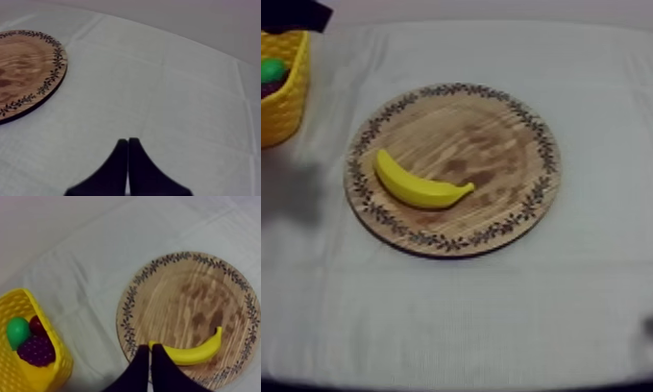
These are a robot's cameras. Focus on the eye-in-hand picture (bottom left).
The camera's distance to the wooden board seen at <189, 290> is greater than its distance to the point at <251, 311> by 6cm.
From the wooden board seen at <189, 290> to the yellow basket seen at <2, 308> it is 42cm.
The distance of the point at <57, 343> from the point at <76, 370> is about 11cm.
